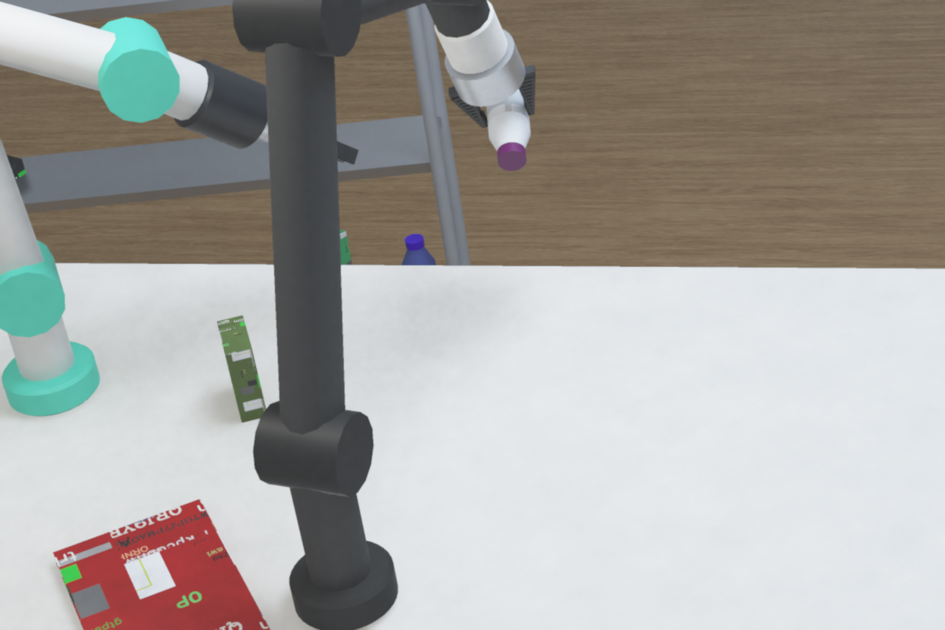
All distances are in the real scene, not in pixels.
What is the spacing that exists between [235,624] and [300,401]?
24.4 centimetres

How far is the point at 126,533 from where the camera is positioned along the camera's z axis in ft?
6.219

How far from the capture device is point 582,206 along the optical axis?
4.002 meters

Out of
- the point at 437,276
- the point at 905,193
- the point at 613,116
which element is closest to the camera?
the point at 437,276

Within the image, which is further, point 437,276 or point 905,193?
point 905,193

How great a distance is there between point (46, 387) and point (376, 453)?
0.387 meters

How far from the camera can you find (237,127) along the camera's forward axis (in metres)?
1.994

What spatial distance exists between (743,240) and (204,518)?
2100 millimetres

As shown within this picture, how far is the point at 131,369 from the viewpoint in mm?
2166

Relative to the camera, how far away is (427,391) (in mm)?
2056

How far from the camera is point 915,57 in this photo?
436.5 cm

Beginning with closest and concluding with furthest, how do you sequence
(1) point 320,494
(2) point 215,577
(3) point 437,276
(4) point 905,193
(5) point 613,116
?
1. (1) point 320,494
2. (2) point 215,577
3. (3) point 437,276
4. (4) point 905,193
5. (5) point 613,116

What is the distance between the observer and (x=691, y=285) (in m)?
2.161

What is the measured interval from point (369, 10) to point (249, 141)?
0.393 metres

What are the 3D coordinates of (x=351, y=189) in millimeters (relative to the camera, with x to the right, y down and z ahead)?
(-262, -274, 4191)

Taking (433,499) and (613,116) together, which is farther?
(613,116)

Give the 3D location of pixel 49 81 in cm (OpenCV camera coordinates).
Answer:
(-106.6, -59.0, 486.5)

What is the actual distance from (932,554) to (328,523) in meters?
0.545

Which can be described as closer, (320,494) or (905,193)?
(320,494)

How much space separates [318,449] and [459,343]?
49.1 centimetres

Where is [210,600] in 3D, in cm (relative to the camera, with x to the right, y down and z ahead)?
(-24.4, 26.6, 179.5)

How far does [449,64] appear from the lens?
6.457 feet

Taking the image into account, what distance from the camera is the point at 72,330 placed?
7.388 ft
